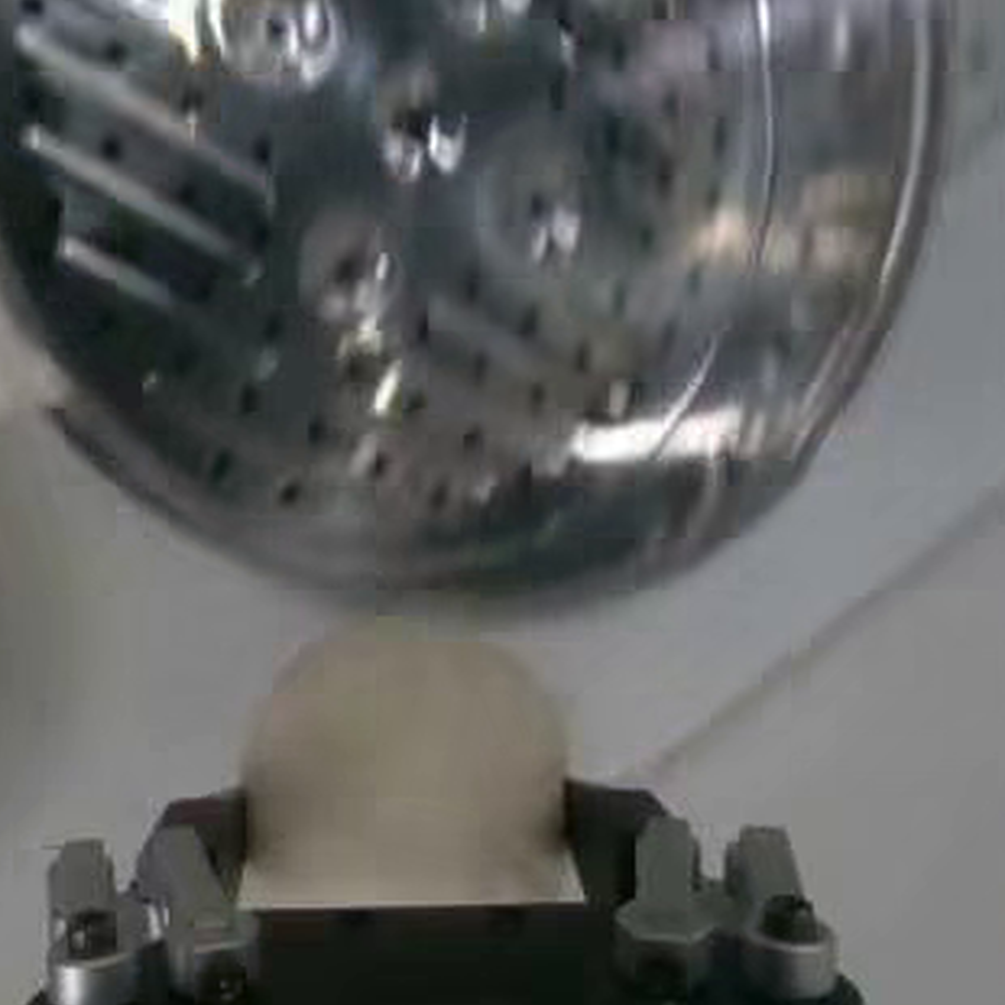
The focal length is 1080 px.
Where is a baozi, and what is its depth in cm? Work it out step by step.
Position in the image: (406, 756)
Edge pixels: (244, 760), (568, 760)
Span in the image = 568 − 244 = 324 px
Actual span ≈ 7.0 cm
Depth = focal length × actual span / span in the image = 1080 × 7.0 / 324 = 23.3 cm
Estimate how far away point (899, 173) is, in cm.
33.3
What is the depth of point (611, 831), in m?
0.218
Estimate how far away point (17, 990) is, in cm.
50.5
